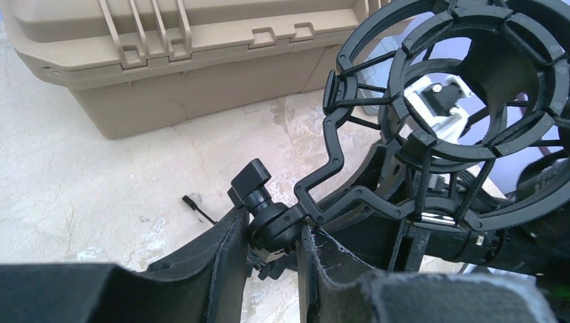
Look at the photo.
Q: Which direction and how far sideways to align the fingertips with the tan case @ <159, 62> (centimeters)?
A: left 10.7cm
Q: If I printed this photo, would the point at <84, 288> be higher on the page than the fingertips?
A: no
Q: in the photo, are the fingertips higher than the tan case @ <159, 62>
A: no
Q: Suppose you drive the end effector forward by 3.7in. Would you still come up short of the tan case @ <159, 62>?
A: yes
